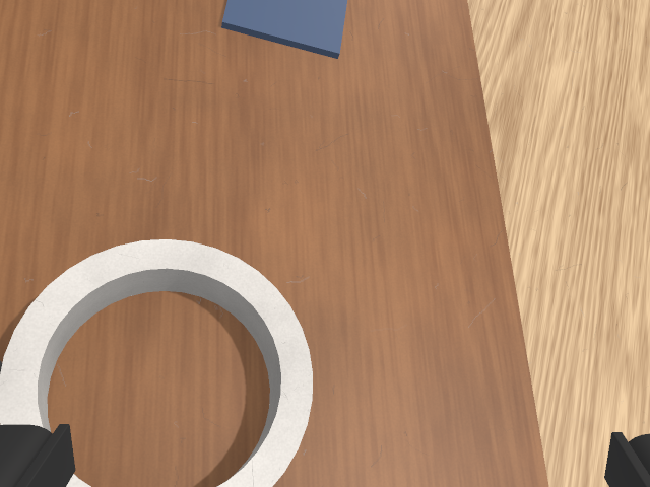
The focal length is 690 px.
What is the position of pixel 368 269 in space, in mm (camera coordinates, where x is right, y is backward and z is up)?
(18, -283, -11)

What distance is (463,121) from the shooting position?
1.068ft

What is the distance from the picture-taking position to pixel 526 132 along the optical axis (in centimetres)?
33.6

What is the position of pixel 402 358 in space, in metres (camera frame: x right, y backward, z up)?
(0.031, -0.272, -0.046)

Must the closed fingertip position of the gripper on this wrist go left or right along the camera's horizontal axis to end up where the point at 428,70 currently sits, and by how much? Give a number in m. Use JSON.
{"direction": "right", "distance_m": 0.047}

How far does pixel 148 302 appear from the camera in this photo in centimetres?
25.7

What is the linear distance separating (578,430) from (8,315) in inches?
8.82

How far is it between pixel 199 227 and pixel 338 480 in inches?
4.31

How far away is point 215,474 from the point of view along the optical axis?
0.239 m

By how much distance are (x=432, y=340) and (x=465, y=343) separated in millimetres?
15

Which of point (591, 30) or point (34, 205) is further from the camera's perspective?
point (591, 30)

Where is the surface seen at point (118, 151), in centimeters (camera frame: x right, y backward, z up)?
(-8.2, -27.8, 3.7)

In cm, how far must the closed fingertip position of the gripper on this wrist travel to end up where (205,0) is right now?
25.6

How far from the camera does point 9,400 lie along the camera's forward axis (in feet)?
0.694

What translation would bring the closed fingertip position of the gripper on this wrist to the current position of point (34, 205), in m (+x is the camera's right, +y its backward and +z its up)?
(-0.111, -0.147, 0.049)

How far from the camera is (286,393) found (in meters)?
0.232

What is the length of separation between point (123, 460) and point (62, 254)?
78 mm

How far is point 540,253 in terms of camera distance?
12.20 inches

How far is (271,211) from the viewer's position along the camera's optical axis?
283 mm

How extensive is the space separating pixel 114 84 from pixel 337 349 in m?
0.143

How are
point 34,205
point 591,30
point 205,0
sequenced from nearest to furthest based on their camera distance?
point 34,205, point 205,0, point 591,30

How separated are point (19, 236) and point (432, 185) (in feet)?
0.555

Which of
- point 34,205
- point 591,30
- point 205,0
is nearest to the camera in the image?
point 34,205

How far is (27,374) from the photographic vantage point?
21.6 centimetres
